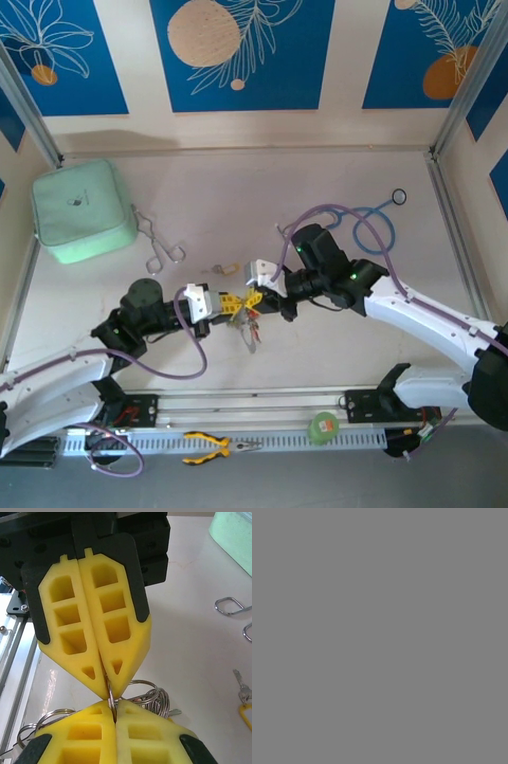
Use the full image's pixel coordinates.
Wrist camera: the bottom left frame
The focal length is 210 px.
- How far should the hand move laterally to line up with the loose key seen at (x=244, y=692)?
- Estimate: 18.0 centimeters right.
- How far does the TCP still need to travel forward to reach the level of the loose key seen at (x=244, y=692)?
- Approx. 15.2 centimeters.
